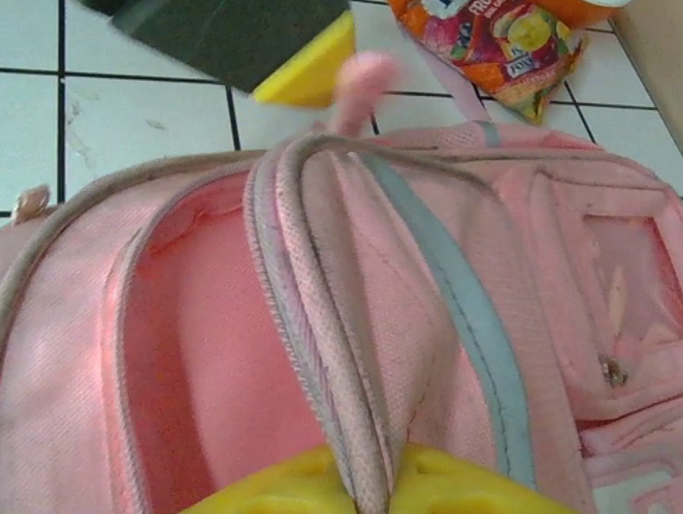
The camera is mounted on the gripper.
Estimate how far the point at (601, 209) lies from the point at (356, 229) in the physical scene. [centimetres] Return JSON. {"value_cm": 21.6}
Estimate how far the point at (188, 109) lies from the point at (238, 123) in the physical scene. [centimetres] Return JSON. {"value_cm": 3.2}
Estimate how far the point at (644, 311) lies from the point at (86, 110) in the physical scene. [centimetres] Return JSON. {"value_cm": 33.3}
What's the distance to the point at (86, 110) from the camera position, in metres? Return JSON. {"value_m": 0.333}
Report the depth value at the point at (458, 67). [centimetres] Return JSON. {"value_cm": 43.6}
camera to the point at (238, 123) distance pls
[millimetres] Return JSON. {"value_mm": 360}
